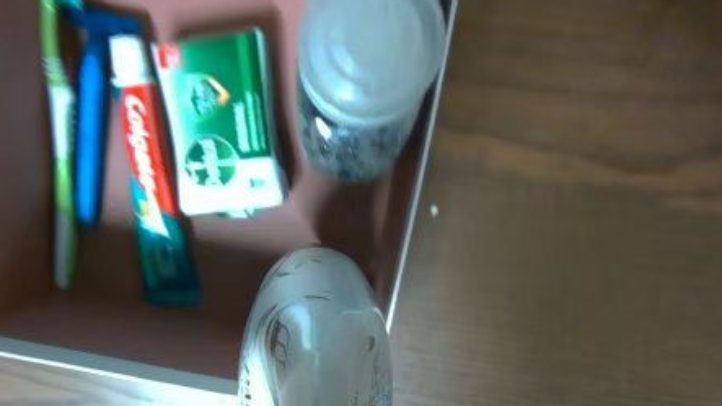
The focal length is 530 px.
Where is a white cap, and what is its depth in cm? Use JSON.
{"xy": [374, 20], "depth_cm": 15.3}
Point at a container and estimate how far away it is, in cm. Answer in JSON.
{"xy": [87, 328], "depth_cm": 27.1}
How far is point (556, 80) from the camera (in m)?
0.276
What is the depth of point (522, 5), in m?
0.268
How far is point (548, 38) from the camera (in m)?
0.271
